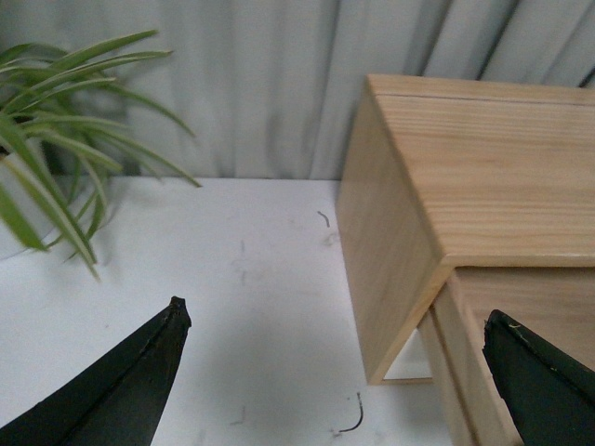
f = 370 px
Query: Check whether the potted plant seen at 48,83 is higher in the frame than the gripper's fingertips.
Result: Yes.
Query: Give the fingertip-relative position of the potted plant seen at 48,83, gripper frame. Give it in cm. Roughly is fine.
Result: Left 28 cm, up 1 cm, forward 35 cm.
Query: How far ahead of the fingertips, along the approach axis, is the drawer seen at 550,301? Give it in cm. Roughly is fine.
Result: Approx. 15 cm.
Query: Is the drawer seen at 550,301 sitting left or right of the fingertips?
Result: Right.
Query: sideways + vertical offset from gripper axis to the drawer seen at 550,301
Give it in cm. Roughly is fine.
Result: Right 20 cm, down 13 cm.
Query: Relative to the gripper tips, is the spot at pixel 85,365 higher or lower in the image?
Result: Lower.
